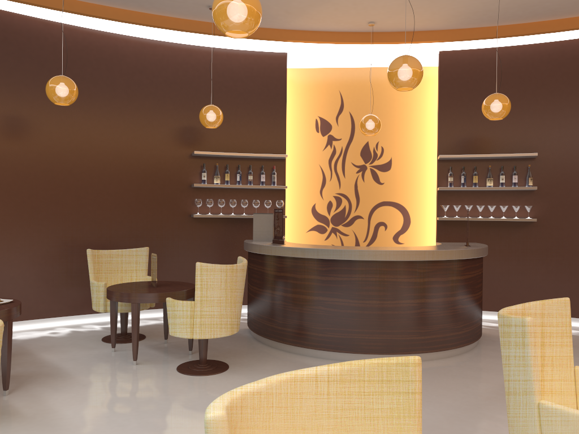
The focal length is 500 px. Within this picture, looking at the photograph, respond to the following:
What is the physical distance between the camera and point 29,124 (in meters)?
6.09

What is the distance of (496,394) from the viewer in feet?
13.3

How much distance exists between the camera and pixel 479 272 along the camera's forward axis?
5460mm

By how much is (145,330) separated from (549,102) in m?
6.06

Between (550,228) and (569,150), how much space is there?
106 centimetres

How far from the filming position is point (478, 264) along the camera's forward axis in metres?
5.39

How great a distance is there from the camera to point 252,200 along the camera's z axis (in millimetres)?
7165

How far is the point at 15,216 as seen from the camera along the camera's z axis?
6.01 meters

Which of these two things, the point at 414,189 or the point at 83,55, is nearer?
the point at 83,55

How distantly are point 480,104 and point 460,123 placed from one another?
1.21 ft

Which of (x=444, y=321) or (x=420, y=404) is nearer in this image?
(x=420, y=404)

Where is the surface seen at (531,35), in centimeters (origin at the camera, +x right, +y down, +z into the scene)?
(326, -244, 674)

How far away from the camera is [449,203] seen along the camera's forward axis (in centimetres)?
718

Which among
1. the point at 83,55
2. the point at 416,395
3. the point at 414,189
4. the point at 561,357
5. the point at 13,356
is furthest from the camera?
the point at 414,189

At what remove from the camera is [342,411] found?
1455 millimetres

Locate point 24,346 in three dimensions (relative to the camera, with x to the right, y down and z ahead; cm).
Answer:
(-281, 137, 532)

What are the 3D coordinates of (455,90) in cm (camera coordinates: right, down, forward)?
(237, -181, 715)

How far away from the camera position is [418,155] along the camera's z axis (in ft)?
26.2

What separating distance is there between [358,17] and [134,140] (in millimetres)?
3389

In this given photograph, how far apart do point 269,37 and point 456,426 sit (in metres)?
5.46

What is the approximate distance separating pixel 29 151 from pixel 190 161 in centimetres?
202

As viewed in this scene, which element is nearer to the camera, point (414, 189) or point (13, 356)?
point (13, 356)

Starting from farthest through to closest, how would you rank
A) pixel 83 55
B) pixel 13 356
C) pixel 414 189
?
pixel 414 189
pixel 83 55
pixel 13 356
